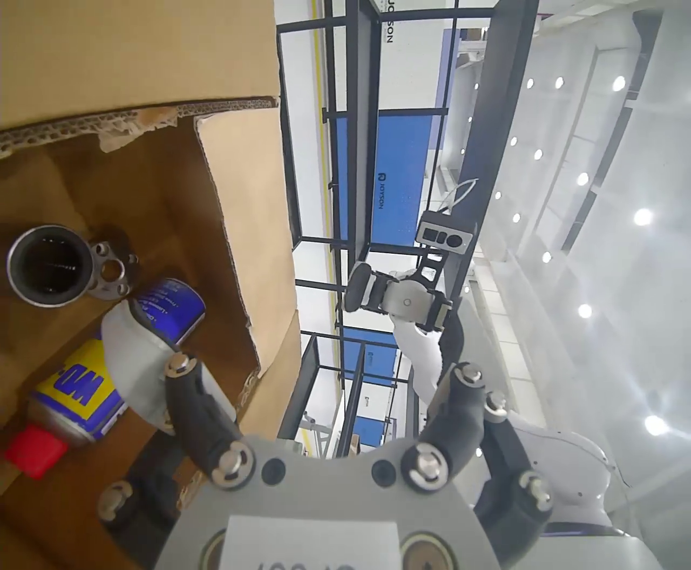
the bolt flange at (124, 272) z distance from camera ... 9.4 in.
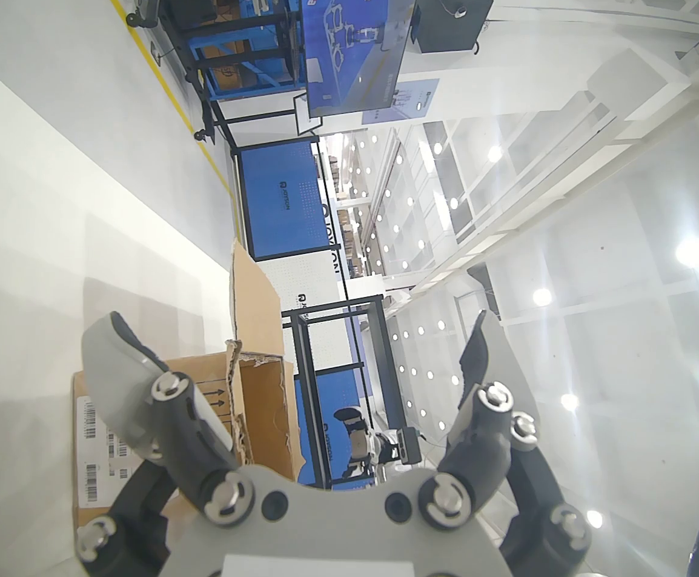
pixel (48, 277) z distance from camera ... 9.7 in.
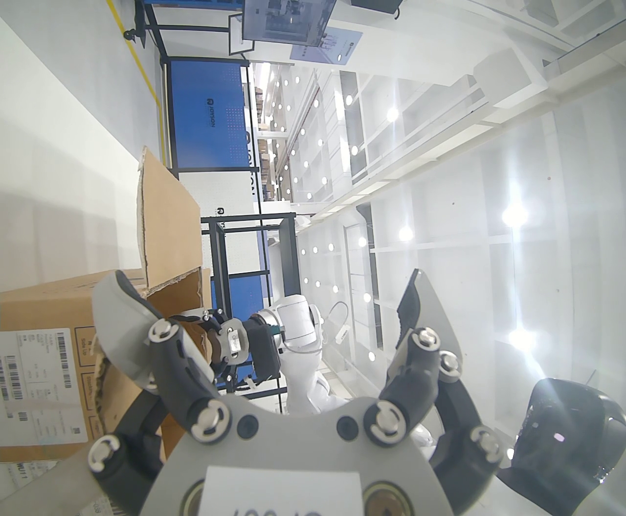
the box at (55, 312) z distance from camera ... 6.4 in.
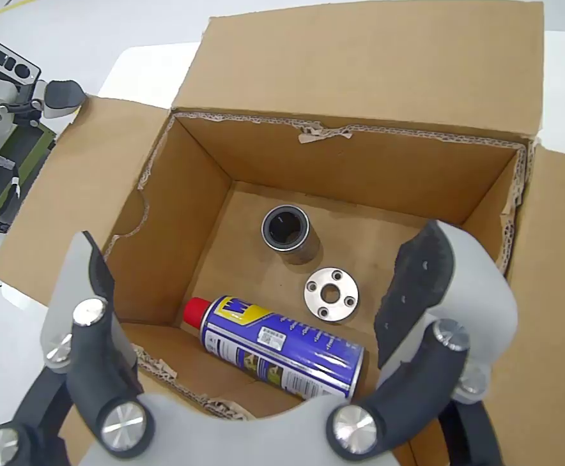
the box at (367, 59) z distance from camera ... 9.7 in.
